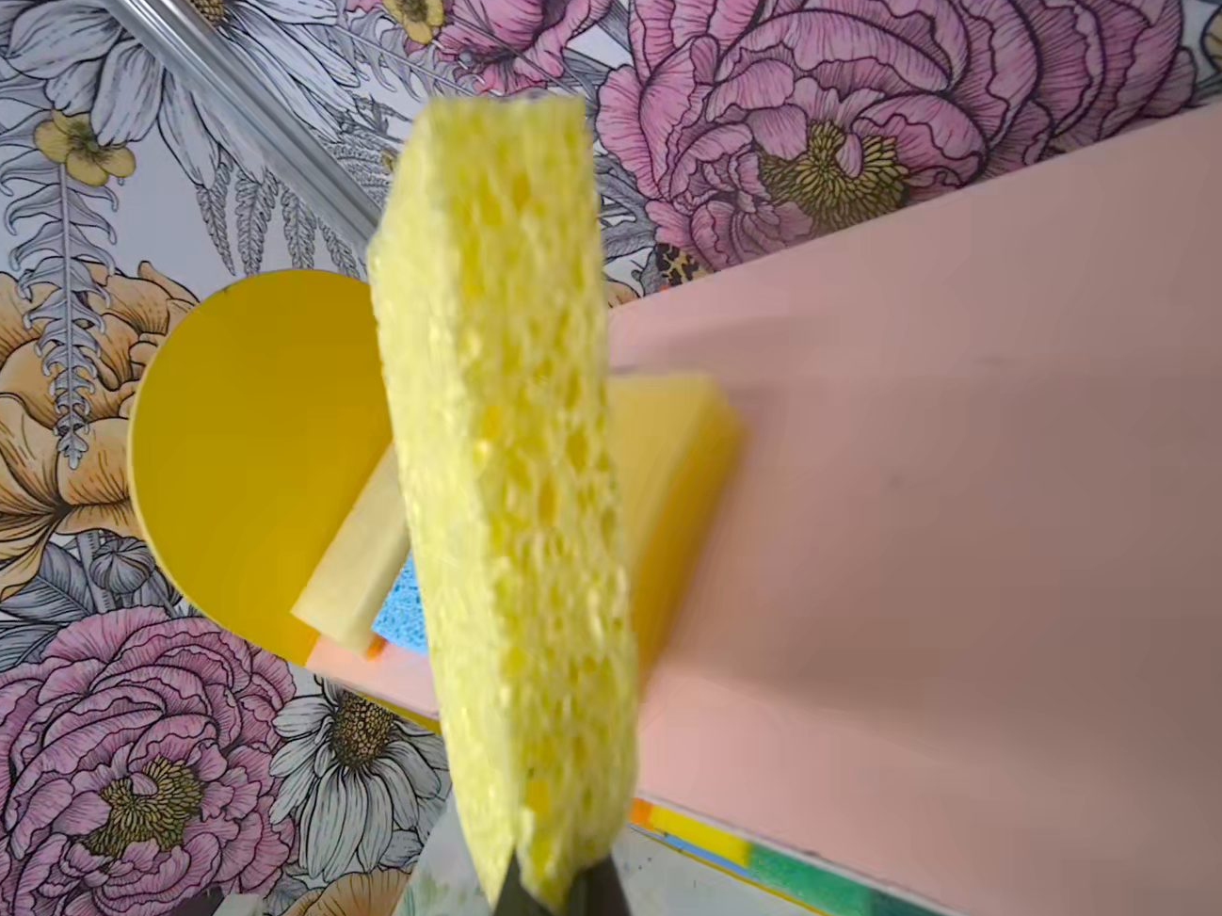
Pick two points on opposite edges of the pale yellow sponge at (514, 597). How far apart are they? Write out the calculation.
Actual span ≈ 8.5 cm
Edges: (471, 100), (541, 901)
Span in pixels = √((541 − 471)² + (901 − 100)²) = 804 px
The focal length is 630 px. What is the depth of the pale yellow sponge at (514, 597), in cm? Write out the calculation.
Depth = focal length × actual span / span in pixels = 630 × 8.5 / 804 = 6.7 cm
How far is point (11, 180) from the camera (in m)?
0.536
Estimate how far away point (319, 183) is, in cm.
68.2
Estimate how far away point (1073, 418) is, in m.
0.149
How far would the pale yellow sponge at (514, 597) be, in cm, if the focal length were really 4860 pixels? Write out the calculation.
Depth = focal length × actual span / span in pixels = 4860 × 8.5 / 804 = 51.4 cm
